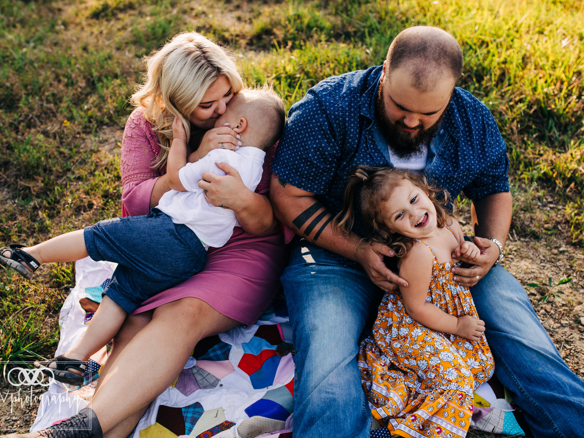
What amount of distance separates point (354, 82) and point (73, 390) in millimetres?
2429

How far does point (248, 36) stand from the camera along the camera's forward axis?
5.20m

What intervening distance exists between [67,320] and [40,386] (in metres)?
0.42

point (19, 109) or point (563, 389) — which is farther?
point (19, 109)

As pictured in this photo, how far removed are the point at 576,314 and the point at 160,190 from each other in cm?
287

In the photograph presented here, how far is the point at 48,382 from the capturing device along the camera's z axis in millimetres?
2580

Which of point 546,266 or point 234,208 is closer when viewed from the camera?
point 234,208

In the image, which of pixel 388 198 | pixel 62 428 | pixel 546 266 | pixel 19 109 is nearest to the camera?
pixel 62 428

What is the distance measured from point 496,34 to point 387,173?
121 inches

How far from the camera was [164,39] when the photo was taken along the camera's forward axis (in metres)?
5.29

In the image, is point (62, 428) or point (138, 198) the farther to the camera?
point (138, 198)

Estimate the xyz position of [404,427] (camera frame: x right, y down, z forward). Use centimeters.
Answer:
(55, 102, 210)

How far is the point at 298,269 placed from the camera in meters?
2.63

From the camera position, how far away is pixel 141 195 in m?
2.64

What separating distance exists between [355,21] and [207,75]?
3.01 metres

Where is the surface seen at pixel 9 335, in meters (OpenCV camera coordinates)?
(-1.77, 0.73, 2.69)

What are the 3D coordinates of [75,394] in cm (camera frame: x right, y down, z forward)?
(-123, 100, 244)

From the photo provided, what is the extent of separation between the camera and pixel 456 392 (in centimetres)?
216

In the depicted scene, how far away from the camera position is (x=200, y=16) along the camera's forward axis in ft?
18.5

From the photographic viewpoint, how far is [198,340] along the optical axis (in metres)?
2.37

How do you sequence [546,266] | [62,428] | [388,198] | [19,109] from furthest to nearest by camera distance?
[19,109]
[546,266]
[388,198]
[62,428]

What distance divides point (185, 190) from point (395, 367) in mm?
1578

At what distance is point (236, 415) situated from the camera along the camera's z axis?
2.38m
